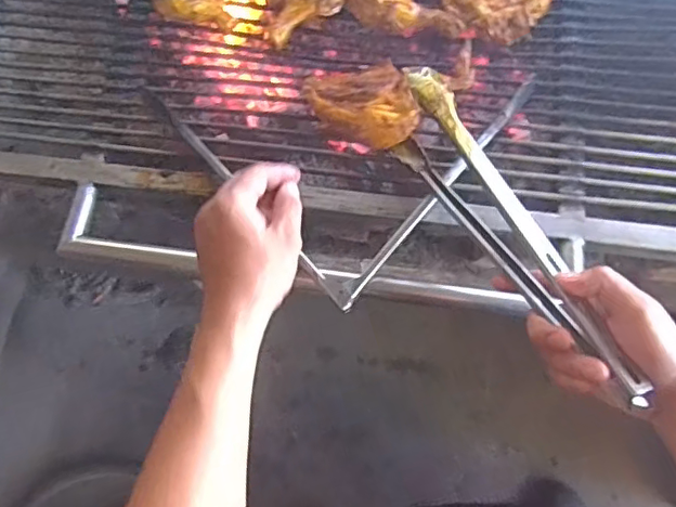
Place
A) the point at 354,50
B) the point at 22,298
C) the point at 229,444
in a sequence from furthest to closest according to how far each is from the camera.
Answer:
the point at 22,298
the point at 354,50
the point at 229,444

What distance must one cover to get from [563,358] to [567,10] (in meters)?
0.438

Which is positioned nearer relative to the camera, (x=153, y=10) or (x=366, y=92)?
(x=366, y=92)

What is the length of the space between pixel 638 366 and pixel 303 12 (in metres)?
0.501

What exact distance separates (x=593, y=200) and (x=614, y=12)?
242mm

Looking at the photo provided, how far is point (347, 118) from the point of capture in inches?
25.22

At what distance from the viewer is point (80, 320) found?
1.494 m

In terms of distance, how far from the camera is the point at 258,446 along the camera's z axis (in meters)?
1.363

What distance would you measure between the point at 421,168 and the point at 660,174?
9.64 inches

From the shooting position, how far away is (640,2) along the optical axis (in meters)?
0.711

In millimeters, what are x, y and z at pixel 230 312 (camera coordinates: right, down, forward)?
(-77, 42, 437)

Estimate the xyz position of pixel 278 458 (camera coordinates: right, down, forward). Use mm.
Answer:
(-133, 454, 1371)

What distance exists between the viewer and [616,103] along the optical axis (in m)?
0.675

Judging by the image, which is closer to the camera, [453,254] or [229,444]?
[229,444]

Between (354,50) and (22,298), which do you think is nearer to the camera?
(354,50)

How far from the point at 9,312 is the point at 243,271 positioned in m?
1.247

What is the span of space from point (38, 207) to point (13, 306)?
82.8 cm

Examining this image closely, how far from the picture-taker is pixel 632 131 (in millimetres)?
664

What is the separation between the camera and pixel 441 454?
1.424 m

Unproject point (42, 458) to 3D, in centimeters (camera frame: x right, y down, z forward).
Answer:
(-69.4, 48.1, 142.4)

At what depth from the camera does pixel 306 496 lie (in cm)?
135.6

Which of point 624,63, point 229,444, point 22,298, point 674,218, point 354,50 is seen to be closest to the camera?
point 229,444

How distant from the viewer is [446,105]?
576mm
